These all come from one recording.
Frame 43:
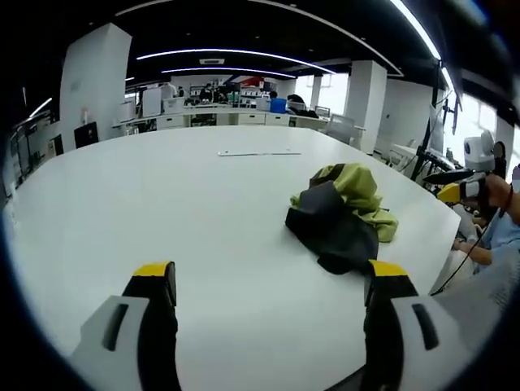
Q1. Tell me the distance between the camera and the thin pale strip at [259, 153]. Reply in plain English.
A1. About 1.9 ft.

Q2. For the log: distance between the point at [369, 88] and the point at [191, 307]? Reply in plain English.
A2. ~16.0 ft

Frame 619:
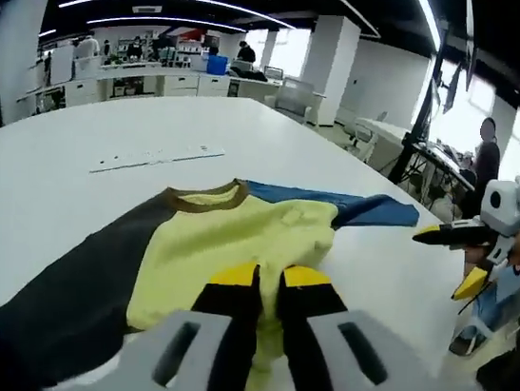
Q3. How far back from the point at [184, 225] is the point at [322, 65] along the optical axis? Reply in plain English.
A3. About 10.9 ft further away.

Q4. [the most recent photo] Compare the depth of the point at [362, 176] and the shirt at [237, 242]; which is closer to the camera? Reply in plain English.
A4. That would be the shirt at [237, 242].

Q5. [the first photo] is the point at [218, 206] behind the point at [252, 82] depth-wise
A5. no

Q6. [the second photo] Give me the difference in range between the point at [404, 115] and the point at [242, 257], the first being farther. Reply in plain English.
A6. The point at [404, 115] is 10.6 ft farther back.

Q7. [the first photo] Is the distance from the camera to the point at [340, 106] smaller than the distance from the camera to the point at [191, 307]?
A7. no

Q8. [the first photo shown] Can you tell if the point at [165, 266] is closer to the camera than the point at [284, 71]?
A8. yes

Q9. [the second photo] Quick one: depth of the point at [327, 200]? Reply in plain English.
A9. It's 1.2 ft away.

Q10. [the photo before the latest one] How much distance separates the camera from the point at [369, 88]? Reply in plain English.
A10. The camera is 10.5 ft from the point at [369, 88].

